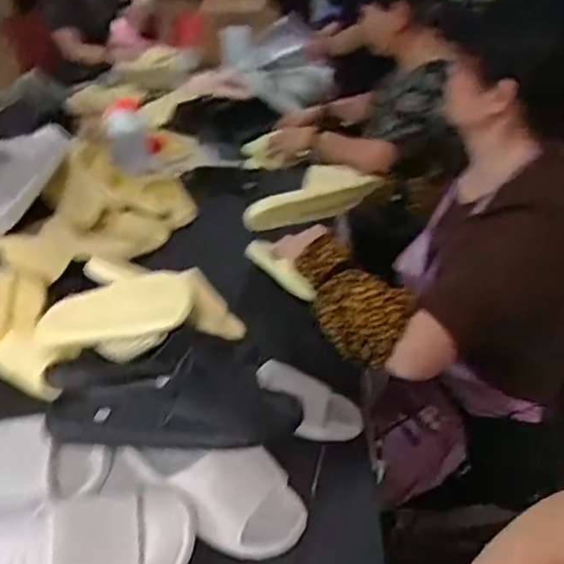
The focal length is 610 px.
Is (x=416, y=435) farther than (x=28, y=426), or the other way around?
(x=416, y=435)

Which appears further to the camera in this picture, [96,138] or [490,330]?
[96,138]

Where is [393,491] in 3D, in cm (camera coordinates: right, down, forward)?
(19.3, 36.3, 105.6)

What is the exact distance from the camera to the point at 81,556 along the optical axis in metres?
0.592

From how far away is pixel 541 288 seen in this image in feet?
3.360

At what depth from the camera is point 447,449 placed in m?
1.064

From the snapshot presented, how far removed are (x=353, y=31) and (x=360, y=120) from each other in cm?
57.7

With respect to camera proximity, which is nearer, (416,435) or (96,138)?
(416,435)

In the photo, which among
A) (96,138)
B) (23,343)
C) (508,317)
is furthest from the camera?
(96,138)

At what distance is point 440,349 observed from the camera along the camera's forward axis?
78.7 cm

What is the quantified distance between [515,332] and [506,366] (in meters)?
0.073

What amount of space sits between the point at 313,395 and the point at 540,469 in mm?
526

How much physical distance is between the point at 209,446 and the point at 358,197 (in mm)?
643

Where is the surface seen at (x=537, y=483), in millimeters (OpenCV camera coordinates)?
(448, 353, 1070)

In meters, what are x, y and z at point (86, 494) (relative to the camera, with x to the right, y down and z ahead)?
(-0.196, 0.213, 0.613)

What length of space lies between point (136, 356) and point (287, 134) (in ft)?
3.348

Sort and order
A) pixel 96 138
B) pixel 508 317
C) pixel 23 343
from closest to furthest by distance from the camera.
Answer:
pixel 23 343
pixel 508 317
pixel 96 138

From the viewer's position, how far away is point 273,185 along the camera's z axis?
1480mm

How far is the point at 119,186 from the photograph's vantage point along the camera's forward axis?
122.6 centimetres

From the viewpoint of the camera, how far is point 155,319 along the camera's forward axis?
0.780 metres

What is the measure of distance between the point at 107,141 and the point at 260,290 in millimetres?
597

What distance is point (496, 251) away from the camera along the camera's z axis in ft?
3.288

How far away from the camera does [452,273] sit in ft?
3.385
